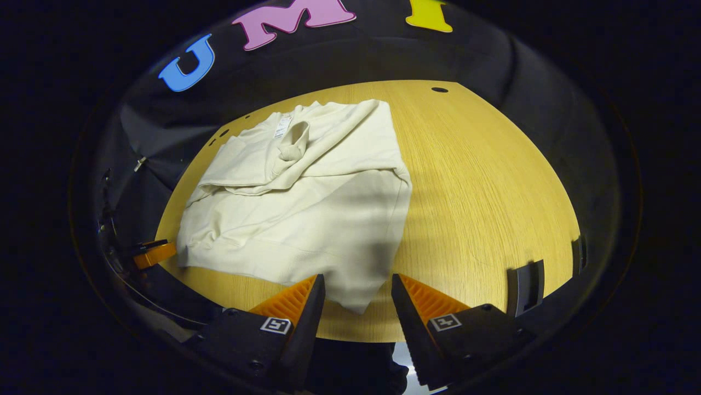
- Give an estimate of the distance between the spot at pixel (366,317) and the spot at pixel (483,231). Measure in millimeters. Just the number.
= 172
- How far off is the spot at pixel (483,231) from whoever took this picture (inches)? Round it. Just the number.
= 6
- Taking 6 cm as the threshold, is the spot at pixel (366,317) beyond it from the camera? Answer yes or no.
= Yes.
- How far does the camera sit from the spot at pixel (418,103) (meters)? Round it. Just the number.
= 0.36
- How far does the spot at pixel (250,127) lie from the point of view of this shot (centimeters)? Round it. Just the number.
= 51
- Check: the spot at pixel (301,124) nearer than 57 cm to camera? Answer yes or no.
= Yes.
